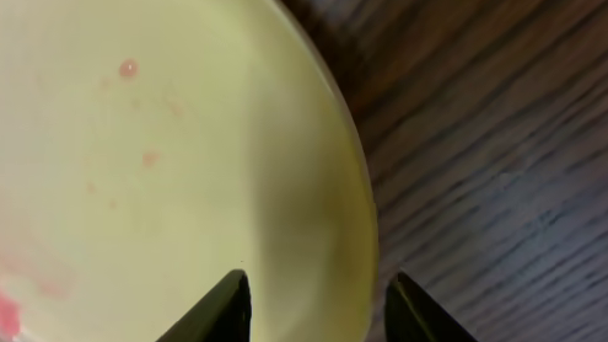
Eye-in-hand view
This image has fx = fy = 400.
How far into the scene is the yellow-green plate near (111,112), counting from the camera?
12.0 centimetres

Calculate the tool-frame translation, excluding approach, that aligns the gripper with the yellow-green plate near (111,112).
6.2 centimetres left; 3.1 centimetres up

